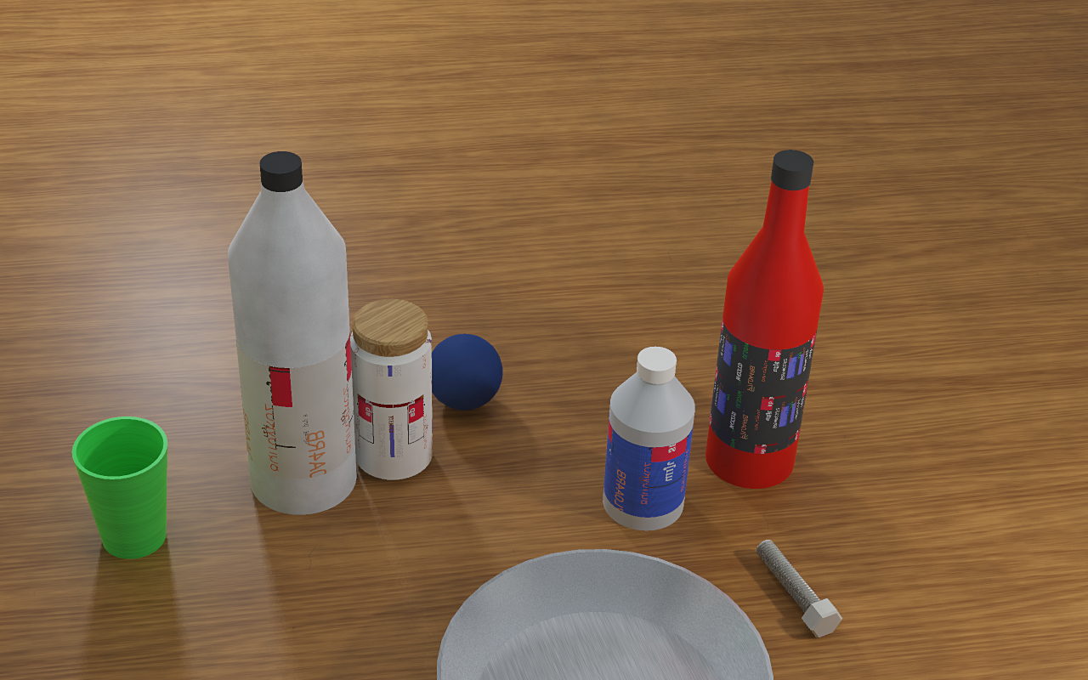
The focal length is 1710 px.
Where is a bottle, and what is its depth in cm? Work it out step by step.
Position in the image: (293, 345)
Endpoints: (235, 336), (348, 329)
Size in pixels = sqrt((348 - 235)^2 + (336 - 329)^2) = 113 px
True size: about 8.5 cm
Distance from the camera = focal length * true size / size in pixels = 1710 * 8.5 / 113 = 128.6 cm
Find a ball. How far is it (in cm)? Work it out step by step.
Position in the image: (465, 371)
Endpoints: (467, 334), (467, 410)
Size in pixels = 410 - 334 = 76 px
True size: about 6.5 cm
Distance from the camera = focal length * true size / size in pixels = 1710 * 6.5 / 76 = 146.2 cm
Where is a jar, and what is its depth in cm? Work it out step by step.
Position in the image: (392, 388)
Endpoints: (390, 299), (392, 479)
Size in pixels = sqrt((392 - 390)^2 + (479 - 299)^2) = 180 px
True size: about 15.5 cm
Distance from the camera = focal length * true size / size in pixels = 1710 * 15.5 / 180 = 147.2 cm
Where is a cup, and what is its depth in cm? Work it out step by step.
Position in the image: (129, 497)
Endpoints: (119, 416), (119, 557)
Size in pixels = 557 - 416 = 141 px
True size: about 11.0 cm
Distance from the camera = focal length * true size / size in pixels = 1710 * 11.0 / 141 = 133.4 cm
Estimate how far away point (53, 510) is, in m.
1.39
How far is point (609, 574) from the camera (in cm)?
131.4
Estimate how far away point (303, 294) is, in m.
1.26
